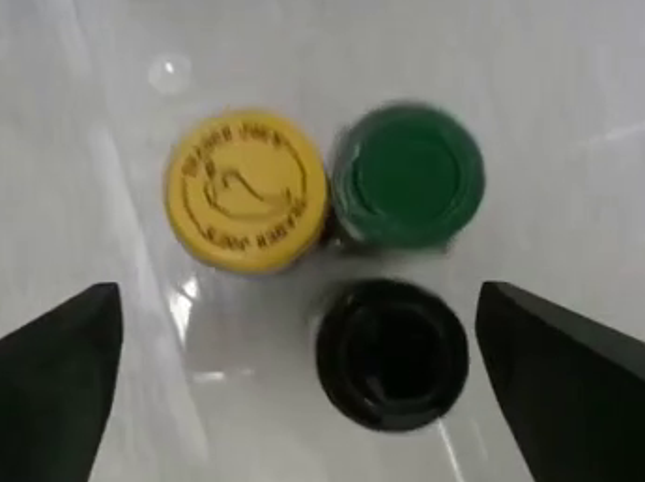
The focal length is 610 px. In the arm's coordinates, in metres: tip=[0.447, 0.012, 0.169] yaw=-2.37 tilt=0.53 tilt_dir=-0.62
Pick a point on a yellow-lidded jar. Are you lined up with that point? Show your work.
Yellow-lidded jar: at (247, 189)
Where the gripper would land: (316, 315)
Gap right in the image ≈ -0.020 m
Gap up in the image ≈ 0.036 m
Image right, in the arm's axes = (cos(yaw), sin(yaw)) = (cos(-2.37), sin(-2.37)) = (-0.717, -0.697)
Image up, in the arm's axes = (-sin(yaw), cos(yaw)) = (0.697, -0.717)
Move = gap right · image right + gap up · image up = -0.020 · (-0.717, -0.697) + 0.036 · (0.697, -0.717) = (0.039, -0.012) m
New position = tip + move = (0.447, 0.012) + (0.039, -0.012) = (0.486, 0.000) m
Distance to move = √(0.039² + (-0.012)²) = 0.041 m
Lined up (within 0.02 m)? 0.041 ≥ 0.02, so no
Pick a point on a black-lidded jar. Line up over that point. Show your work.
Black-lidded jar: at (391, 354)
Where the gripper would land: (316, 315)
Gap right in the image ≈ 0.022 m
Gap up in the image ≈ -0.012 m
Image right, in the arm's axes = (cos(yaw), sin(yaw)) = (cos(-2.37), sin(-2.37)) = (-0.717, -0.697)
Image up, in the arm's axes = (-sin(yaw), cos(yaw)) = (0.697, -0.717)
Move = gap right · image right + gap up · image up = 0.022 · (-0.717, -0.697) + (-0.012) · (0.697, -0.717) = (-0.024, -0.007) m
New position = tip + move = (0.447, 0.012) + (-0.024, -0.007) = (0.423, 0.005) m
Distance to move = √((-0.024)² + (-0.007)²) = 0.025 m
Lined up already (within 0.02 m)? 0.025 ≥ 0.02, so no
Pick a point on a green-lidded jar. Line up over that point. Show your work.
Green-lidded jar: at (406, 176)
Where the gripper would land: (316, 315)
Gap right in the image ≈ 0.027 m
Gap up in the image ≈ 0.041 m
Image right, in the arm's axes = (cos(yaw), sin(yaw)) = (cos(-2.37), sin(-2.37)) = (-0.717, -0.697)
Image up, in the arm's axes = (-sin(yaw), cos(yaw)) = (0.697, -0.717)
Move = gap right · image right + gap up · image up = 0.027 · (-0.717, -0.697) + 0.041 · (0.697, -0.717) = (0.009, -0.048) m
New position = tip + move = (0.447, 0.012) + (0.009, -0.048) = (0.456, -0.036) m
Distance to move = √(0.009² + (-0.048)²) = 0.049 m
Lined up already (within 0.02 m)? 0.049 ≥ 0.02, so no
